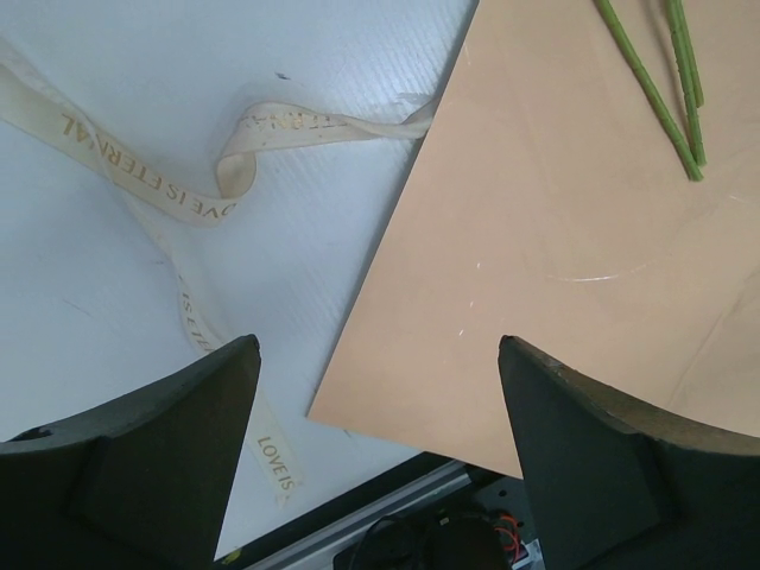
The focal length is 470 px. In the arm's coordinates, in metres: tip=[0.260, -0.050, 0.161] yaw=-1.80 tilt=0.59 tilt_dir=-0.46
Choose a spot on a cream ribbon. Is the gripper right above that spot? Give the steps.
Cream ribbon: at (32, 106)
Going straight down, the gripper lands at: (342, 246)
Gap right in the image ~ -0.156 m
Gap up in the image ~ 0.081 m
Image right, in the arm's axes = (cos(yaw), sin(yaw)) = (cos(-1.80), sin(-1.80)) = (-0.227, -0.974)
Image up, in the arm's axes = (-sin(yaw), cos(yaw)) = (0.974, -0.227)
Move = gap right * image right + gap up * image up = -0.156 * (-0.227, -0.974) + 0.081 * (0.974, -0.227) = (0.114, 0.134) m
Goal = tip + move = (0.260, -0.050) + (0.114, 0.134) = (0.374, 0.084) m
Length of the move = sqrt(0.114**2 + 0.134**2) = 0.176 m
Lined up (within 0.02 m)? 0.176 >= 0.02, so no
